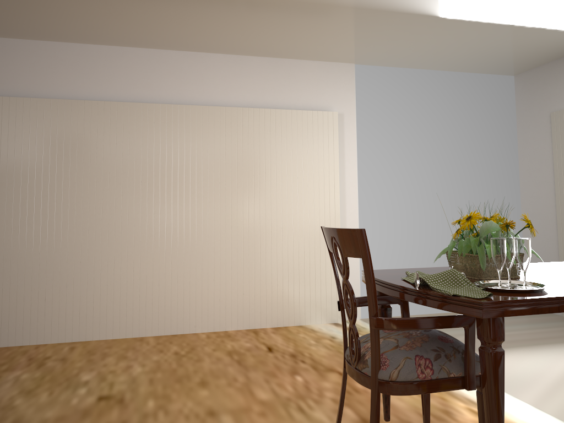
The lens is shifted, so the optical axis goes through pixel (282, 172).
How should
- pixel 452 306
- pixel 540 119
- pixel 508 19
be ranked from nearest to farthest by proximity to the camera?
1. pixel 452 306
2. pixel 508 19
3. pixel 540 119

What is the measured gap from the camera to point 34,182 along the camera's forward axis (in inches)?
153

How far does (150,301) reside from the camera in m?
4.03

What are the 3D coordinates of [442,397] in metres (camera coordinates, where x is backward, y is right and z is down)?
(-2.61, 0.86, 1.21)

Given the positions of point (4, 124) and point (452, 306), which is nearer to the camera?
point (452, 306)

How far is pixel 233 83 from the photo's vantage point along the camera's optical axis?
175 inches

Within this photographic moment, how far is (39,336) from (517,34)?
454cm

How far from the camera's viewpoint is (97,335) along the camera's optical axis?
154 inches

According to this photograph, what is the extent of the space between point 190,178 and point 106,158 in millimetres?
708

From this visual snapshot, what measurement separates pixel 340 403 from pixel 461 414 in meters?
1.13

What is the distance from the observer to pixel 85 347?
3.70m

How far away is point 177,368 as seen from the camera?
3156 mm

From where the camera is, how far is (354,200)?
15.2 ft

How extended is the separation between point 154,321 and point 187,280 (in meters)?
0.42

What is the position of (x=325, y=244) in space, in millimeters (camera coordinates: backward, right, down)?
(-4461, 396, 662)

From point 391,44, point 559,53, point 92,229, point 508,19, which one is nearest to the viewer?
point 508,19

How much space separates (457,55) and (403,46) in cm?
64

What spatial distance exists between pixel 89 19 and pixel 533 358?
13.0 ft

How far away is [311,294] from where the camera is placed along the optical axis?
4.39m

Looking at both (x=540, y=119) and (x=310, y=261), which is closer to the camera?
(x=310, y=261)

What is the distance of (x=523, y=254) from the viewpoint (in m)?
1.42

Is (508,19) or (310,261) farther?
(310,261)

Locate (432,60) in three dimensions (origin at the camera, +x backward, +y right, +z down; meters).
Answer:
(-4.69, 1.45, -1.08)
